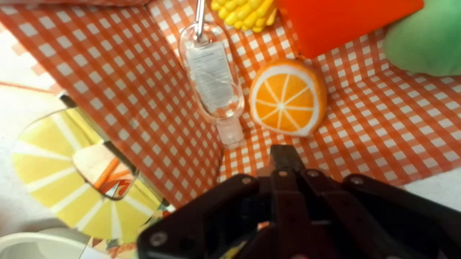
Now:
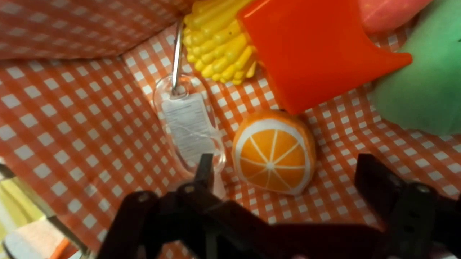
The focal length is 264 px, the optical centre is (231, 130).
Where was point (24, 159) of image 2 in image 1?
[81, 92]
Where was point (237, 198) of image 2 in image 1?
[253, 140]
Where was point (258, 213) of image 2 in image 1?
[272, 151]
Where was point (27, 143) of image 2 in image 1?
[82, 79]
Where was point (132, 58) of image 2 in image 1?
[157, 7]
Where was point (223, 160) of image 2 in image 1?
[241, 106]
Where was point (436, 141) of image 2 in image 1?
[437, 84]
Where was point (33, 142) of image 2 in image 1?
[86, 79]
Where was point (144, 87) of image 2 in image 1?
[168, 37]
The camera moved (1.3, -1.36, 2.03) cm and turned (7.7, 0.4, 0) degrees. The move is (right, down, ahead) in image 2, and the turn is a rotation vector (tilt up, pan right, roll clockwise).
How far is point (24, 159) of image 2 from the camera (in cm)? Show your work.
In image 1: (81, 92)
Lens distortion: small
Without the rotation = (81, 92) rotated by (-7.7, -0.4, 0) degrees = (80, 128)
Parallax in x = 80 - 24 = 56 px
Pixels from centre = 80 - 231 = -151 px
Depth = (focal length · move right - pixels from centre · move ahead) / parallax = (264 · 1.3 - (-151) · 2.03) / 56 = (343.2 - (-306.53)) / 56 = 649.73 / 56 = 11.6 cm
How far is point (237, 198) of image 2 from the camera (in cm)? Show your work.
In image 1: (253, 140)
Lens distortion: small
Without the rotation = (253, 140) rotated by (-7.7, -0.4, 0) degrees = (251, 176)
Parallax in y = 176 - 198 = -22 px
Pixels from centre = 176 - 130 = 46 px
Depth = (focal length · move down - pixels from centre · move ahead) / parallax = (264 · (-1.36) - 46 · 2.03) / (-22) = (-359.04 - 93.38) / (-22) = -452.42 / (-22) = 20.6 cm
